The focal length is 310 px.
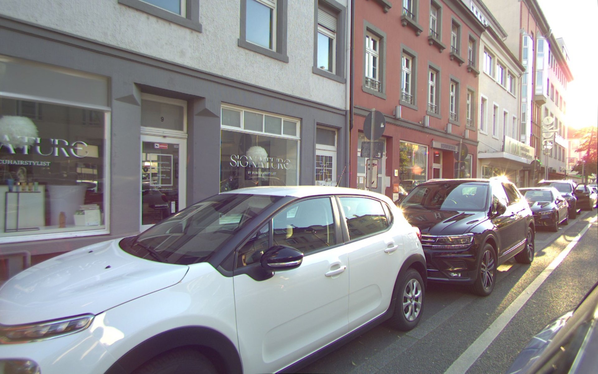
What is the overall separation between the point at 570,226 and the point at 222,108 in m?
12.7

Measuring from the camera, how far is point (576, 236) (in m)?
9.11

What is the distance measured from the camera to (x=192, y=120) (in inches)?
252

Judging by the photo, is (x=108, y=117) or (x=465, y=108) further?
(x=465, y=108)

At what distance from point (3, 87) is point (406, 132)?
1130 cm

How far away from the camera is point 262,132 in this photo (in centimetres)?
736

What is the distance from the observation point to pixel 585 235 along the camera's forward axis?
29.9 ft

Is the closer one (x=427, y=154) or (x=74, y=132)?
(x=74, y=132)

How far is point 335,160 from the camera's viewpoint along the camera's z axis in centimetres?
933

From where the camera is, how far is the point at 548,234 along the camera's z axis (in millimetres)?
9520

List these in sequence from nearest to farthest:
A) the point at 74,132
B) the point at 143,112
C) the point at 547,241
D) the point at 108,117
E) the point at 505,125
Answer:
the point at 108,117
the point at 143,112
the point at 547,241
the point at 74,132
the point at 505,125

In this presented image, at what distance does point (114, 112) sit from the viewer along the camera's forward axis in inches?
204

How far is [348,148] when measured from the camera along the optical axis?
930 cm

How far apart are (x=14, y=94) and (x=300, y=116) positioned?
220 inches

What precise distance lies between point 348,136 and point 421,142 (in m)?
5.10

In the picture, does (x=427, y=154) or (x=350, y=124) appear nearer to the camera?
(x=350, y=124)

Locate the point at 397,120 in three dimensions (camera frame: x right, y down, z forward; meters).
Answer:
(3.76, -2.23, 11.32)

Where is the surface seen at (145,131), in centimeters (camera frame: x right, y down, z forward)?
(-292, -97, 604)

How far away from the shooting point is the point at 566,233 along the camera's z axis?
9520 millimetres

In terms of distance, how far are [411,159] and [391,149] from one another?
31.9 ft

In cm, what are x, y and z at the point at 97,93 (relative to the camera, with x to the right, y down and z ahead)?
(-326, -143, 512)

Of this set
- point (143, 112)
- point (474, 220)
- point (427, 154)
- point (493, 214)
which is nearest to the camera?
point (474, 220)

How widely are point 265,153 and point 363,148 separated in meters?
2.39
